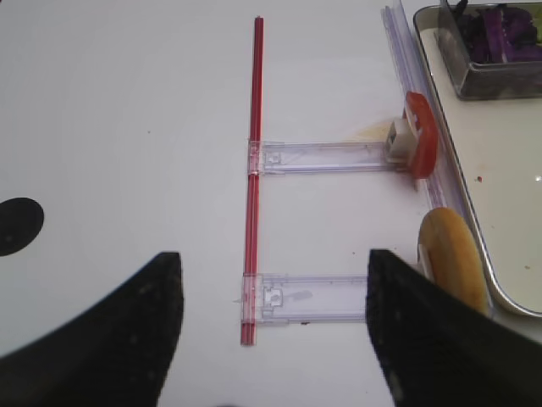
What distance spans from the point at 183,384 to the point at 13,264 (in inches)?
7.38

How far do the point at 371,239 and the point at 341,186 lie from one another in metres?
0.059

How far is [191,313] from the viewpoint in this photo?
1.083 feet

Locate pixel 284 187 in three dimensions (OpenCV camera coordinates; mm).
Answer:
(12, 4, 391)

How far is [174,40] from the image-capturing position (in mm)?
520

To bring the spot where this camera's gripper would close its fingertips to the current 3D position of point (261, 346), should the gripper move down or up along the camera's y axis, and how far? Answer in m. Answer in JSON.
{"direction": "down", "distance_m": 0.094}

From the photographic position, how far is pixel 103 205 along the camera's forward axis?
0.391m

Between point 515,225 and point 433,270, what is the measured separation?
0.396ft

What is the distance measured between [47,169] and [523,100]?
0.491 m

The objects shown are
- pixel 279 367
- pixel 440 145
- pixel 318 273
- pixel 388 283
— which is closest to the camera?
pixel 388 283

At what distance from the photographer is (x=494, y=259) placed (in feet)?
1.116

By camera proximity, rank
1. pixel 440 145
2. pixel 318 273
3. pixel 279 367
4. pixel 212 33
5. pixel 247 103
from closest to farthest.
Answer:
pixel 279 367, pixel 318 273, pixel 440 145, pixel 247 103, pixel 212 33

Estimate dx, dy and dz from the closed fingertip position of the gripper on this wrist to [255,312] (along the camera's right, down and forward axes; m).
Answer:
(-0.014, 0.073, 0.206)

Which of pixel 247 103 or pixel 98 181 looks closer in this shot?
pixel 98 181

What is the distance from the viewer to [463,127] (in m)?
0.418

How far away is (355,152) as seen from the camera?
16.11 inches

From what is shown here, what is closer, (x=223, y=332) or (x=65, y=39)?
(x=223, y=332)

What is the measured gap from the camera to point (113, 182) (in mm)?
405

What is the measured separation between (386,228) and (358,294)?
0.216 ft

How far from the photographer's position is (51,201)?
0.396m

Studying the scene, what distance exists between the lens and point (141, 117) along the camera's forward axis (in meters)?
0.450

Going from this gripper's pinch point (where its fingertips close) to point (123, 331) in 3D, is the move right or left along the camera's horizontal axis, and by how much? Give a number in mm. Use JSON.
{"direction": "left", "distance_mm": 28}

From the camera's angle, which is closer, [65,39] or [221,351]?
[221,351]

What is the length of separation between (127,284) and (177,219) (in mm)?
289

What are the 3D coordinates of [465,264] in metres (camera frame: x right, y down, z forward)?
(0.112, 0.047, 0.243)

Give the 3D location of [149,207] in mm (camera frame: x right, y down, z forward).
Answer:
(-114, 22, 387)

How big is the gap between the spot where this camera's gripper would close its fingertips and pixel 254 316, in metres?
0.219
